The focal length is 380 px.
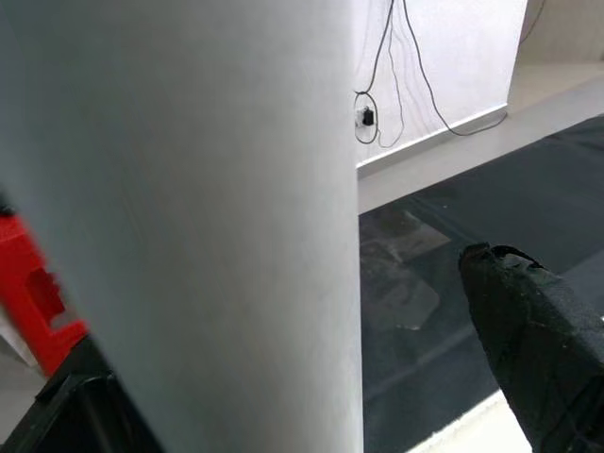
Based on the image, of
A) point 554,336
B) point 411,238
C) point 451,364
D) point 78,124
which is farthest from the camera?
point 411,238

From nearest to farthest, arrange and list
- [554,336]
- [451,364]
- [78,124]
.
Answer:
[78,124] → [554,336] → [451,364]

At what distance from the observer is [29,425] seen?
53 mm

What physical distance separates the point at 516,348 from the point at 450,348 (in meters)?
0.174

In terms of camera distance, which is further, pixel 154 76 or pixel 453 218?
pixel 453 218

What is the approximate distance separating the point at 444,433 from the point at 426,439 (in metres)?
0.010

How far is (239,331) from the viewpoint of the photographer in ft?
0.179

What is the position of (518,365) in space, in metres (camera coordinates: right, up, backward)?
(0.042, -0.027, -0.071)

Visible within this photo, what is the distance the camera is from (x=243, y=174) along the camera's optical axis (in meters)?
0.051

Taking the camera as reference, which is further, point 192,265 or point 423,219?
point 423,219

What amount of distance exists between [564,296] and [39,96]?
0.309ft

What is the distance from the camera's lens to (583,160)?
390 millimetres

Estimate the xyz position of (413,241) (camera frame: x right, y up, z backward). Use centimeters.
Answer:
(9.7, -1.6, -31.3)

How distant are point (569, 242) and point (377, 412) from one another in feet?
0.701

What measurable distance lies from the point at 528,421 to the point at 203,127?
0.244 feet

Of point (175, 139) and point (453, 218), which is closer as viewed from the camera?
point (175, 139)

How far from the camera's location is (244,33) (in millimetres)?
63

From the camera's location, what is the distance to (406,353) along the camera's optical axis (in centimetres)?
22.9

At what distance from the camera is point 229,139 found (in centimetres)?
5.0

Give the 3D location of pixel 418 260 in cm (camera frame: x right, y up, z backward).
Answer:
(9.5, -3.0, -29.4)

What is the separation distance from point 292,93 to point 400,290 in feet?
0.778

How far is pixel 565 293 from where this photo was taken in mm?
70

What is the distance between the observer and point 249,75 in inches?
1.95
